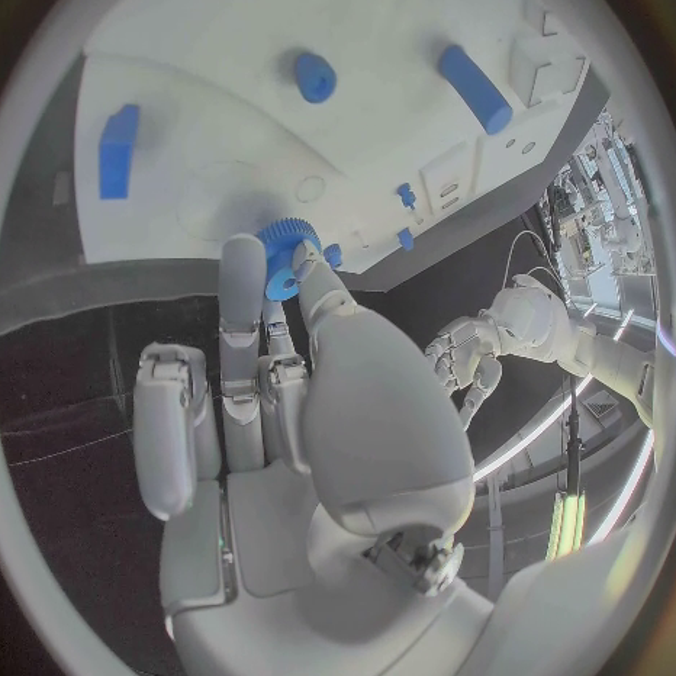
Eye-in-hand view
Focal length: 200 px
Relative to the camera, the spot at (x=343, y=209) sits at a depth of 17 cm.
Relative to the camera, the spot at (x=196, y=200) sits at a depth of 9 cm.
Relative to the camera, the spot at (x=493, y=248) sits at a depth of 56 cm.
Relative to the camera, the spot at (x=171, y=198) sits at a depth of 8 cm.
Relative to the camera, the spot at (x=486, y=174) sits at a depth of 17 cm.
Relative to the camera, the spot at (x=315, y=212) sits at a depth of 16 cm.
